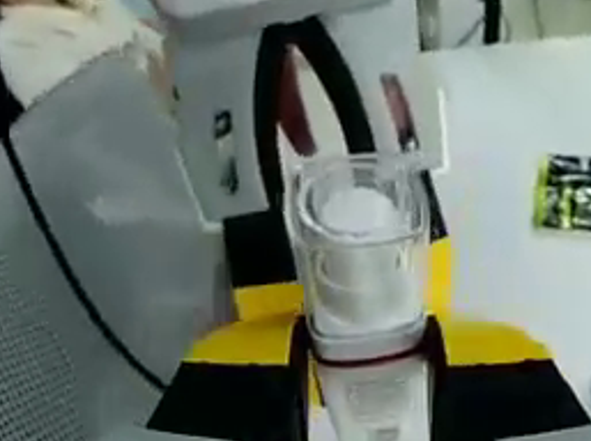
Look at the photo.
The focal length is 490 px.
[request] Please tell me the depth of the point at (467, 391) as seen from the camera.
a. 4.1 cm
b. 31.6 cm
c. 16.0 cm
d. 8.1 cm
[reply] d
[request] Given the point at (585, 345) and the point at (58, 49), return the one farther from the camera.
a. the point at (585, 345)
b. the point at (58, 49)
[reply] b
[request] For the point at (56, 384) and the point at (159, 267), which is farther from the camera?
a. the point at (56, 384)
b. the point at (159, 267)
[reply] b
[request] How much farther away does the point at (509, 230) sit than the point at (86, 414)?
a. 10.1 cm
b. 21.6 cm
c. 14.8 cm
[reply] a
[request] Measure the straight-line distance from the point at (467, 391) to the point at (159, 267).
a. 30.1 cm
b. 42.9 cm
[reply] a
